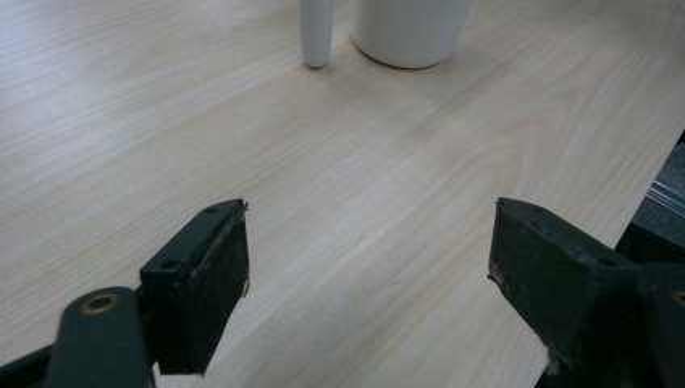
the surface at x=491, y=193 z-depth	0.17 m.
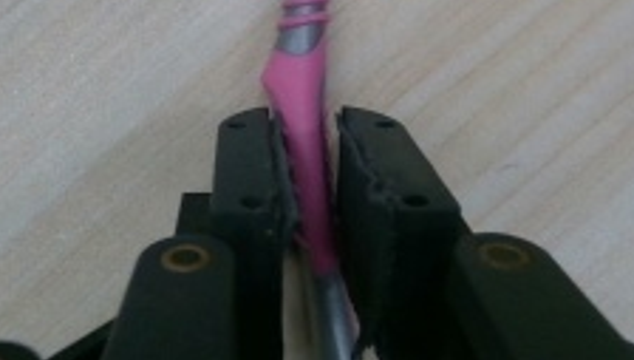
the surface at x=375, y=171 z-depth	0.08 m.
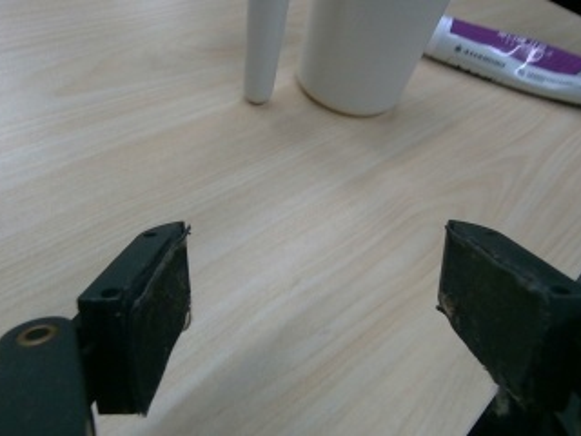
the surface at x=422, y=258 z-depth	0.19 m.
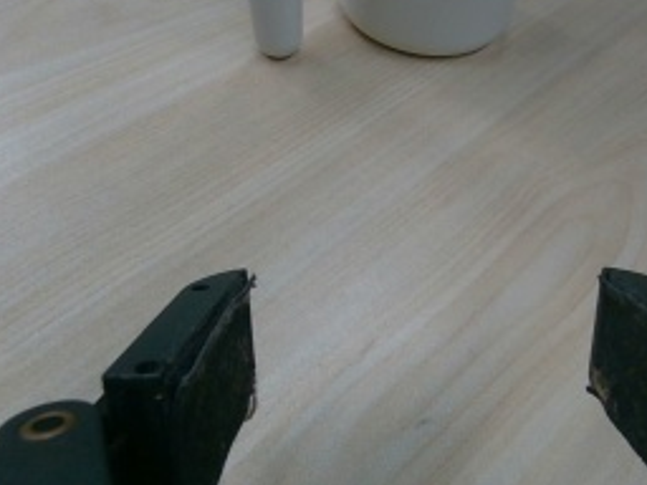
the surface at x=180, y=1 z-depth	0.23 m.
